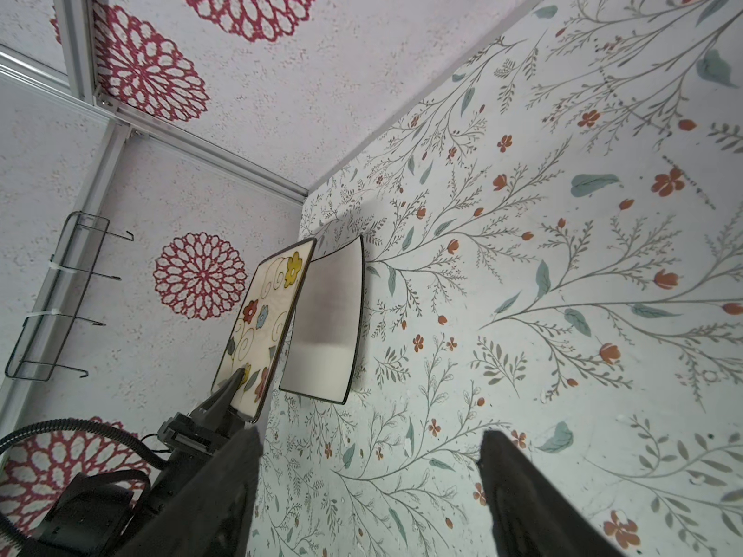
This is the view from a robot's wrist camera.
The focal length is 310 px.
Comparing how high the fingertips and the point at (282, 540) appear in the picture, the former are higher.
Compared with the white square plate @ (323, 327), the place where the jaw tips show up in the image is lower.
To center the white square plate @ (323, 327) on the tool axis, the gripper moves 70 millimeters left and 206 millimeters down.
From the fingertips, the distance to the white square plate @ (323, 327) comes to 402 millimeters.
